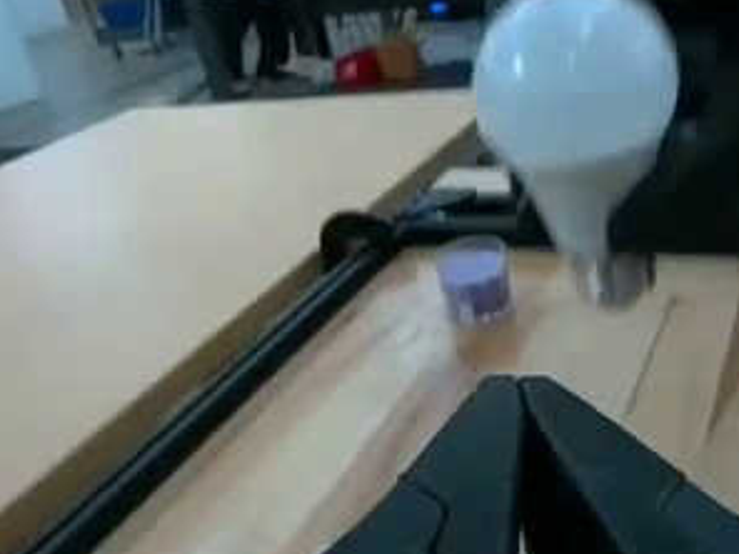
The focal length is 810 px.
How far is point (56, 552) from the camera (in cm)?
40.6
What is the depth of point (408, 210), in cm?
72.9
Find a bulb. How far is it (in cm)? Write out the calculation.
Position in the image: (577, 73)
Endpoints: (480, 120), (658, 146)
Span in pixels = √((658 − 480)² + (146 − 120)²) = 180 px
Actual span ≈ 4.9 cm
Distance = focal length × actual span / span in pixels = 810 × 4.9 / 180 = 22.1 cm
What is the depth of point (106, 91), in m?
5.123
